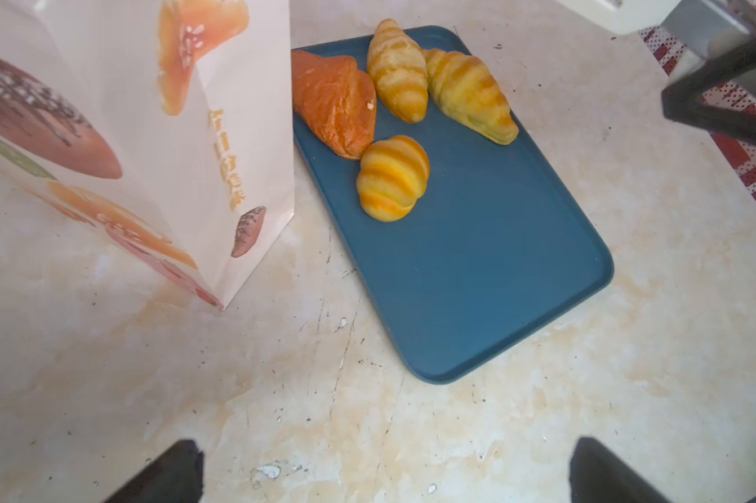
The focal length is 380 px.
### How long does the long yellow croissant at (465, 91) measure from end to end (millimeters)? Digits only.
127

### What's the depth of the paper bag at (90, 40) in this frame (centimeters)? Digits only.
10.6

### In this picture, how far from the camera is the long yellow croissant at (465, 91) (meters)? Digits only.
0.430

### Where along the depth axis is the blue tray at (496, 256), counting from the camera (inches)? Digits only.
15.6

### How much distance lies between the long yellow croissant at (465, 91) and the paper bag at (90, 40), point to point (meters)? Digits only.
0.382

